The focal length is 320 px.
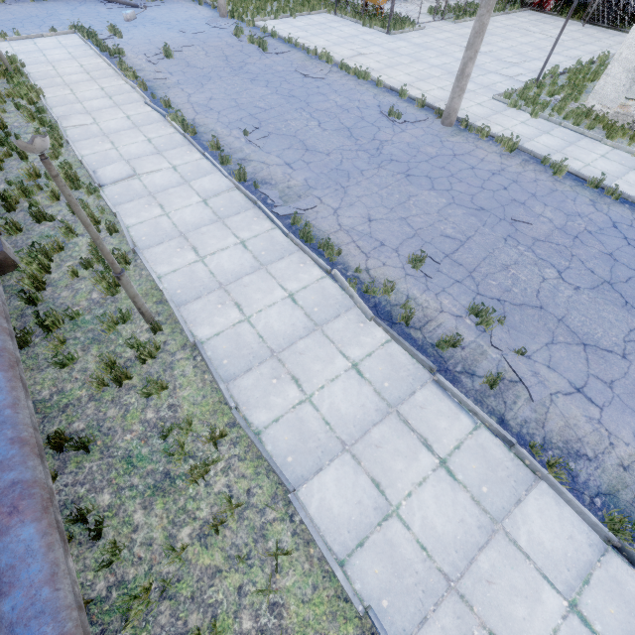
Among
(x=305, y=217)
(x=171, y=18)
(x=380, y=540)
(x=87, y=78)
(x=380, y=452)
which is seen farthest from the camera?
(x=171, y=18)

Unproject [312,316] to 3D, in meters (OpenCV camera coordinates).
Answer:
(-0.11, -0.03, 6.25)

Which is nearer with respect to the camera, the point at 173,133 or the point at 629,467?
the point at 629,467

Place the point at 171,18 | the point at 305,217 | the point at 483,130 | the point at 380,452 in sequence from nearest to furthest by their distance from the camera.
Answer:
the point at 380,452
the point at 305,217
the point at 483,130
the point at 171,18

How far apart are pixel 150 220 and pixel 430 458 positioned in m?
7.92

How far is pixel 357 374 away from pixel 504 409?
2.48 meters

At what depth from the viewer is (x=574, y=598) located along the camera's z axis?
3.87 meters

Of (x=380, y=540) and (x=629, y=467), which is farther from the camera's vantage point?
(x=629, y=467)

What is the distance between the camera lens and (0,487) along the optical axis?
3213 millimetres

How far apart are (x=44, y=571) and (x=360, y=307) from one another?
5.41 meters

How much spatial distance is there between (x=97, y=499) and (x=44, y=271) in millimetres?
4909

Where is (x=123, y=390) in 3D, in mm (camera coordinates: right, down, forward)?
(-3179, 1195, 5203)

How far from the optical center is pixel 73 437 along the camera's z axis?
4.75 meters

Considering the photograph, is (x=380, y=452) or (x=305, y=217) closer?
(x=380, y=452)

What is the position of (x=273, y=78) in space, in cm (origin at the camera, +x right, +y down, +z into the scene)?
(-191, -1031, 1372)

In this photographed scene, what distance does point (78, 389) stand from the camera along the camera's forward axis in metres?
5.18

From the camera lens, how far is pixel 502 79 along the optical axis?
1478cm

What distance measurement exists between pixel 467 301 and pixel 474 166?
580cm

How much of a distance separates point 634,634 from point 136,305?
809 cm

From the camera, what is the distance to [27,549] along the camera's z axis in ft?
9.70

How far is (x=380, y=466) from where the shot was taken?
4.67 metres

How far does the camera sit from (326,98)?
41.5ft

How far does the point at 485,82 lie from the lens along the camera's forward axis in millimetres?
14461
